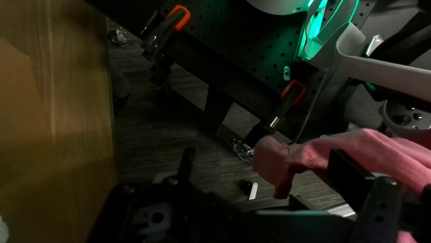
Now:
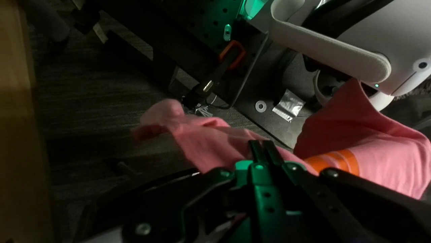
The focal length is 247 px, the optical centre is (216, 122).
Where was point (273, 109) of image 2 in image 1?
hidden
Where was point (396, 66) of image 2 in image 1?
out of view
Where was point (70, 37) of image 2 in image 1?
[130, 94]
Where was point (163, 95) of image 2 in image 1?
[211, 141]
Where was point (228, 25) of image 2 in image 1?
[287, 67]
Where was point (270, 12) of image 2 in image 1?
[336, 49]
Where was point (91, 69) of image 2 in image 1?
[146, 119]
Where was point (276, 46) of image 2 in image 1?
[334, 82]
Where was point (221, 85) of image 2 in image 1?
[285, 121]
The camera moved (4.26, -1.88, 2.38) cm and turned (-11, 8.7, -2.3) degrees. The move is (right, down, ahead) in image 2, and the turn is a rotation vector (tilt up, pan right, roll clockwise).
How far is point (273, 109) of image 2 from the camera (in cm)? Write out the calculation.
Match in image 1: hidden, so can't triangulate
Estimated depth ~ 40.7 cm
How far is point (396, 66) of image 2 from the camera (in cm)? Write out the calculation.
Match in image 1: out of view, so can't triangulate
Estimated depth ~ 21.4 cm
